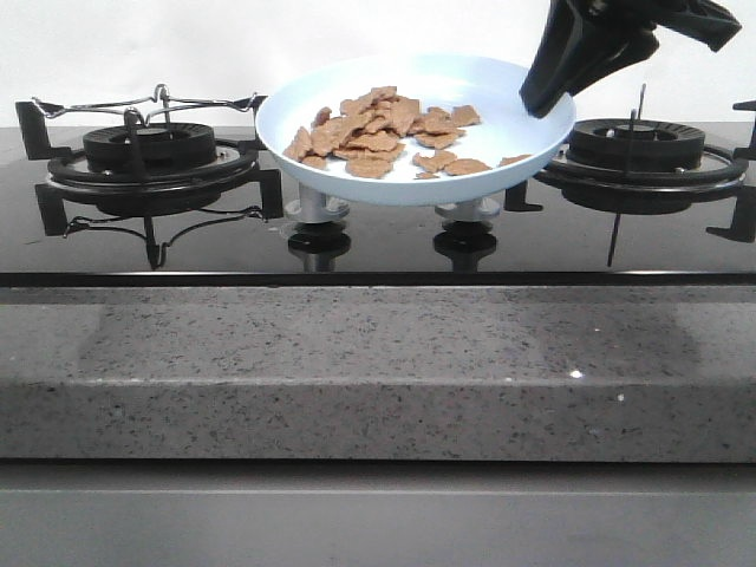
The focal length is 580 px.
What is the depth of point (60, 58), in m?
0.77
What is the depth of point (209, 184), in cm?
47.5
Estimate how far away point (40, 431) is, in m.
0.24
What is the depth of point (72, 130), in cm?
80.0
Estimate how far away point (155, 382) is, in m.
0.23
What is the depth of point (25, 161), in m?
0.82
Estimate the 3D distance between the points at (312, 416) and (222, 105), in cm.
64.2
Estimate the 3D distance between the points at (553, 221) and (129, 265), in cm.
62.7
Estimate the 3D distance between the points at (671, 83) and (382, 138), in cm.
60.1
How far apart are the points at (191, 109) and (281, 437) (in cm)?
65.5
